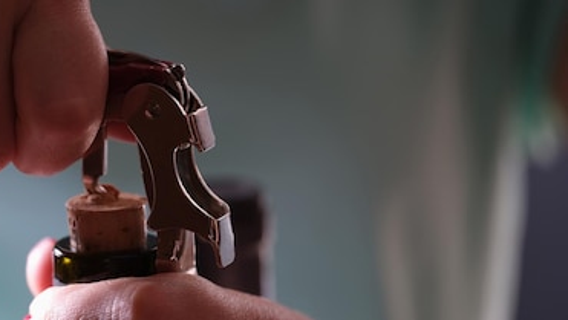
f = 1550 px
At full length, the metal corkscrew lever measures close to 6 centimetres.
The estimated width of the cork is 2 centimetres.
